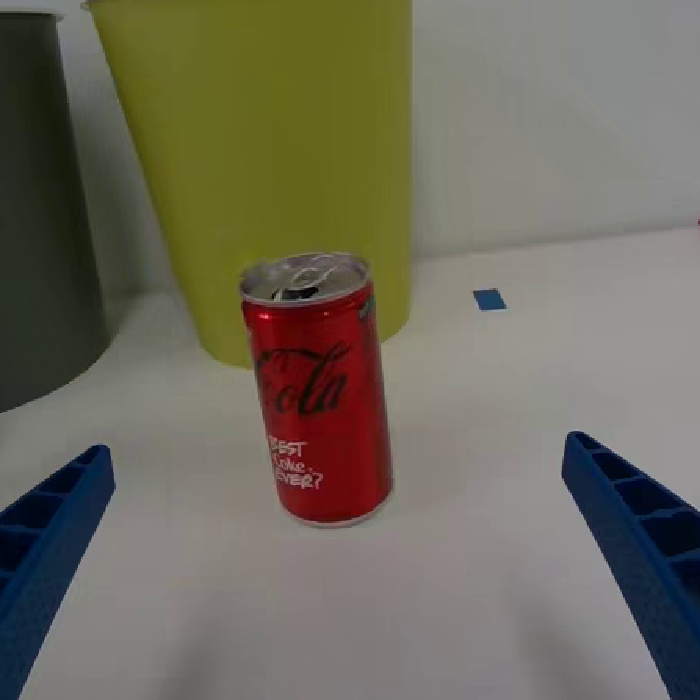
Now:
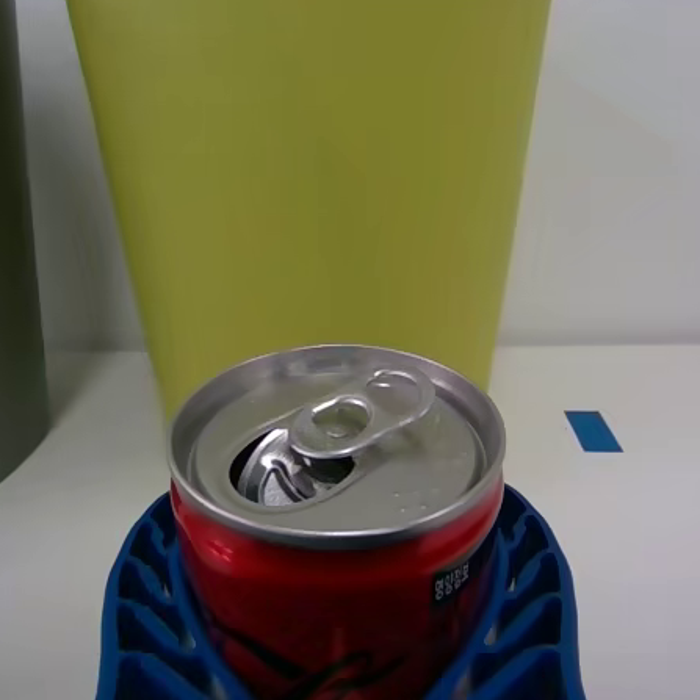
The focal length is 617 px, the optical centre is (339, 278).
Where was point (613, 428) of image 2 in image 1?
[503, 296]
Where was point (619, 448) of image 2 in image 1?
[504, 306]
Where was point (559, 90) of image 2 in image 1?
[449, 60]
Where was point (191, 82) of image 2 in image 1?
[187, 89]
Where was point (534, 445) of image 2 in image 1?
[448, 312]
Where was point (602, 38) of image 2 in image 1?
[474, 19]
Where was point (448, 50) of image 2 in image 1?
[335, 54]
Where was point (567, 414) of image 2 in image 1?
[474, 292]
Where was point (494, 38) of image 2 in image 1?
[363, 42]
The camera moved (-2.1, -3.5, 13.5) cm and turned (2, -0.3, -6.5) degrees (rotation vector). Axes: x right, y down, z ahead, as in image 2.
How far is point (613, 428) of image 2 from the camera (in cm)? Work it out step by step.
Match in image 1: (503, 296)
Lens distortion: small
Without the rotation = (503, 296) rotated by (-2, 0.3, 6.5) degrees = (502, 336)
Disparity in x = 502 - 613 = -111 px
Pixels from centre = 502 - 339 = 163 px
Depth = (focal length * move right - pixels from centre * move ahead) / disparity = (617 * (-2.1) - 163 * 13.5) / (-111) = (-1295.7 - 2200.5) / (-111) = -3496.2 / (-111) = 31.5 cm
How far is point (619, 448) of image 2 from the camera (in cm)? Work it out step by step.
Match in image 1: (504, 306)
Lens distortion: small
Without the rotation = (504, 306) rotated by (-2, 0.3, 6.5) degrees = (502, 346)
Disparity in x = 502 - 619 = -117 px
Pixels from centre = 502 - 339 = 163 px
Depth = (focal length * move right - pixels from centre * move ahead) / disparity = (617 * (-2.1) - 163 * 13.5) / (-117) = (-1295.7 - 2200.5) / (-117) = -3496.2 / (-117) = 29.9 cm
